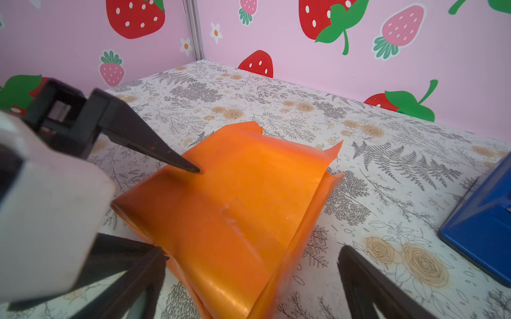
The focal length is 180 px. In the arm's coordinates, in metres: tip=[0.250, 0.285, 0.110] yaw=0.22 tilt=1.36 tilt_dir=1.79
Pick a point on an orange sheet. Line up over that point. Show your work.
Orange sheet: at (231, 218)
Where the gripper would land: (250, 272)
Error right in the picture: about -0.015 m
Error up in the picture: about 0.035 m
Picture right, in the arm's axes = (cos(yaw), sin(yaw)) = (cos(0.22), sin(0.22)) = (0.976, 0.218)
Picture up, in the arm's axes = (-sin(yaw), cos(yaw)) = (-0.218, 0.976)
Move = error right * picture right + error up * picture up = -0.015 * (0.976, 0.218) + 0.035 * (-0.218, 0.976) = (-0.022, 0.031) m
Target = tip + move = (0.250, 0.285) + (-0.022, 0.031) = (0.228, 0.316) m
Distance to move = sqrt((-0.022)^2 + 0.031^2) = 0.038 m
Lined up already (within 0.02 m)? 0.038 >= 0.02, so no
